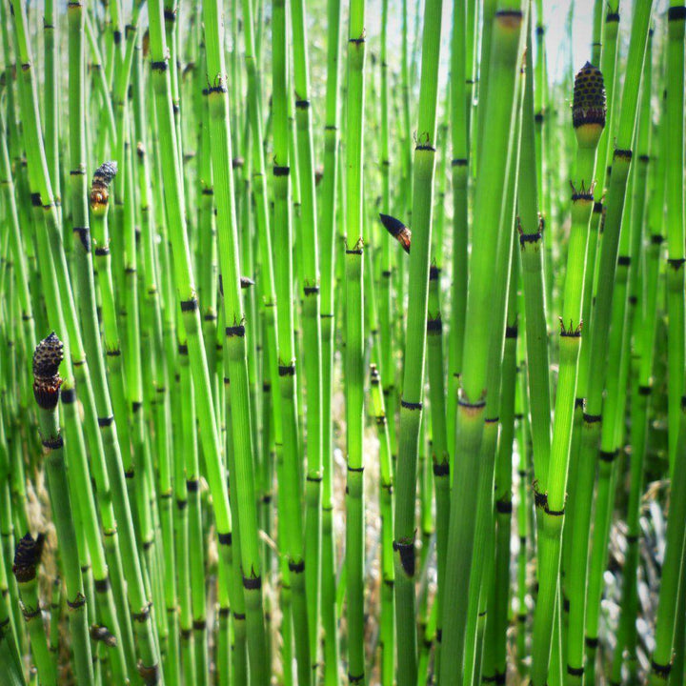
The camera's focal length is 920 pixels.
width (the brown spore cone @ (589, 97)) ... 0.9 centimetres
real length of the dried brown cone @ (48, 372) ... 2.3 centimetres
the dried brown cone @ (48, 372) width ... 0.7 centimetres
